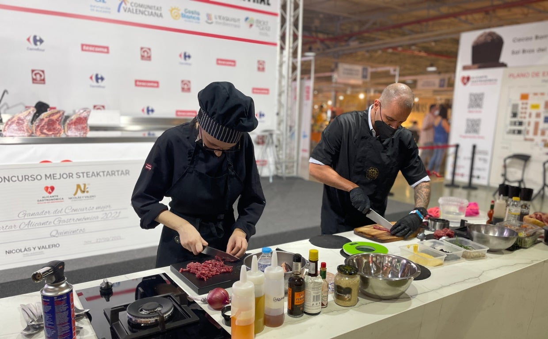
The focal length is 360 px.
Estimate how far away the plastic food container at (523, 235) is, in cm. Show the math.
Edges: (496, 224), (540, 235)
Real size ≈ 26.6 cm
Size in the image = √((540 − 496)² + (235 − 224)²) = 45 px
Distance = focal length × real size / size in the image = 360 × 26.6 / 45 = 212.8 cm
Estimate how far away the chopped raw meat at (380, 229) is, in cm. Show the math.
Edges: (372, 226), (390, 230)
Real size ≈ 11.0 cm
Size in the image = √((390 − 372)² + (230 − 226)²) = 18 px
Distance = focal length × real size / size in the image = 360 × 11.0 / 18 = 220.0 cm
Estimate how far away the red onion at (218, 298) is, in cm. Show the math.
Edges: (206, 298), (229, 298)
Real size ≈ 8.4 cm
Size in the image = 229 − 206 = 23 px
Distance = focal length × real size / size in the image = 360 × 8.4 / 23 = 131.5 cm
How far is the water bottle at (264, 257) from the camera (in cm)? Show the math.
Edges: (266, 247), (263, 271)
Real size ≈ 11.0 cm
Size in the image = √((266 − 263)² + (271 − 247)²) = 24 px
Distance = focal length × real size / size in the image = 360 × 11.0 / 24 = 165.0 cm
